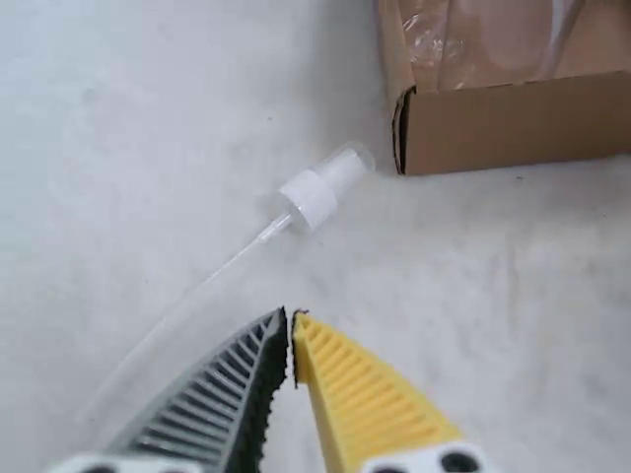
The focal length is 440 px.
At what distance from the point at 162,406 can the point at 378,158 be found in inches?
5.90

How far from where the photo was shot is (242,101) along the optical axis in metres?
0.233

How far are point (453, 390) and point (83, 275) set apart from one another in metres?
0.160

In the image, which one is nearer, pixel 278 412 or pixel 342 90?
pixel 278 412

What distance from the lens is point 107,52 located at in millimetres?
262

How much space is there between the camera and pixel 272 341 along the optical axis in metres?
0.118

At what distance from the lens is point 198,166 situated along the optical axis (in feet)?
0.713

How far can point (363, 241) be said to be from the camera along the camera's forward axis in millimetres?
190

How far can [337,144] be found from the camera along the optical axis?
21.5cm

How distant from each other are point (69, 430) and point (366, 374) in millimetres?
129

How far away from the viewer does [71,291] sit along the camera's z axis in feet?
0.635

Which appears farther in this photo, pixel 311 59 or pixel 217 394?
pixel 311 59

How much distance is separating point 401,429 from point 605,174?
16.3cm

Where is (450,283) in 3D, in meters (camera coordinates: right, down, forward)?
(0.053, 0.019, 0.178)

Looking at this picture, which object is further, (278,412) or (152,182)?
(152,182)

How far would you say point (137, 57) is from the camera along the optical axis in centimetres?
25.7

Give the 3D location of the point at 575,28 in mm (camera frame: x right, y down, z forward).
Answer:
(132, -107, 228)
